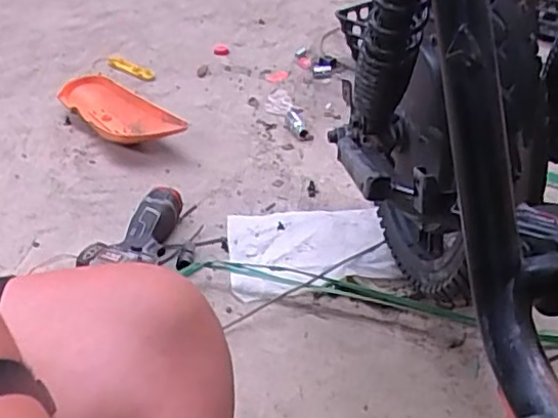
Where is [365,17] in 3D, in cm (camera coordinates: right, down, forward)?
(16.9, -37.5, 124.2)

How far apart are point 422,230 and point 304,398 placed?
0.752 ft

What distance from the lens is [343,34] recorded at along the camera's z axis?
4.241 ft

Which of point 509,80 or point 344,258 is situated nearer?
point 509,80

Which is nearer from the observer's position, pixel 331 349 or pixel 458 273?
pixel 458 273

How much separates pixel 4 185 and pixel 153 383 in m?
0.745

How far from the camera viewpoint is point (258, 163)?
1041mm

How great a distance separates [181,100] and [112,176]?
26.9 centimetres

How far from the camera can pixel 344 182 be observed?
39.59 inches

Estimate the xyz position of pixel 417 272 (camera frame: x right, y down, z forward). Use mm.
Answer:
(162, 74, 742)

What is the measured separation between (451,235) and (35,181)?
0.664 meters

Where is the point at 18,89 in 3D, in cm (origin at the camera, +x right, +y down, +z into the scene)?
(-51.4, -23.6, 125.7)

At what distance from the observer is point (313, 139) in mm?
1102

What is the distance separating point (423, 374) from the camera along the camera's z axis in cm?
71.4

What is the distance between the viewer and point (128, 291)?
0.402m

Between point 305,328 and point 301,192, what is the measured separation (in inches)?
11.16

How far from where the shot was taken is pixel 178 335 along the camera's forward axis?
400 millimetres

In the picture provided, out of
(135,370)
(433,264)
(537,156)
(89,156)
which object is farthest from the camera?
(89,156)

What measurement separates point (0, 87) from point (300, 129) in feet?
2.085

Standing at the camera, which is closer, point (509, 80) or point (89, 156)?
point (509, 80)

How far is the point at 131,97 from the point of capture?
1140 mm

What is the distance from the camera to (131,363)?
377 millimetres

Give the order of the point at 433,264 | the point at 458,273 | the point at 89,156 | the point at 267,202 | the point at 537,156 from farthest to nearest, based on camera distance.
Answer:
the point at 89,156 → the point at 267,202 → the point at 433,264 → the point at 458,273 → the point at 537,156
